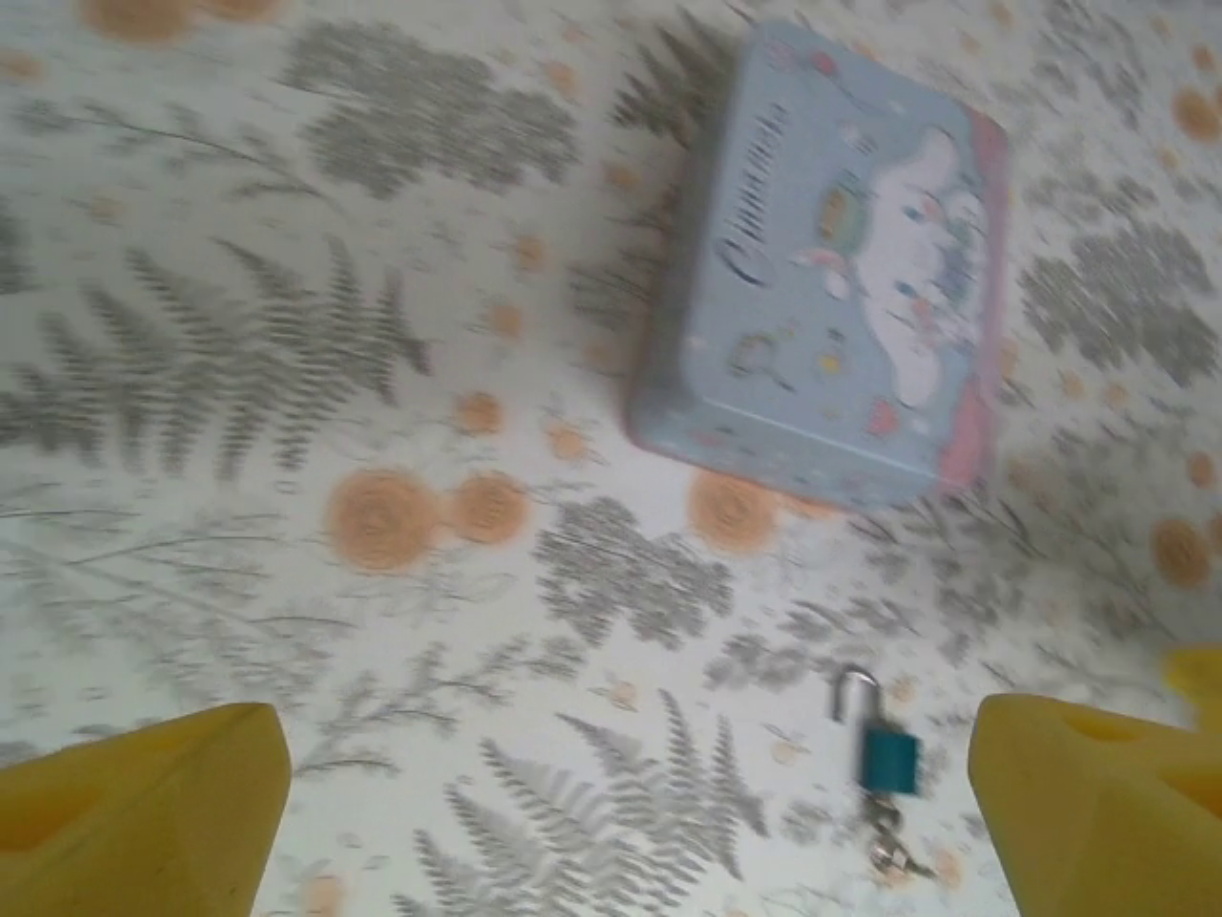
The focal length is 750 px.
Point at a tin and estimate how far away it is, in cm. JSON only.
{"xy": [842, 268], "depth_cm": 28.0}
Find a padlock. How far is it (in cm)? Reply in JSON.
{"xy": [888, 755], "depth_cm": 30.9}
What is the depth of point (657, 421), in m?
0.288
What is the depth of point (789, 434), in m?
0.259
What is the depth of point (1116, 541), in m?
0.384
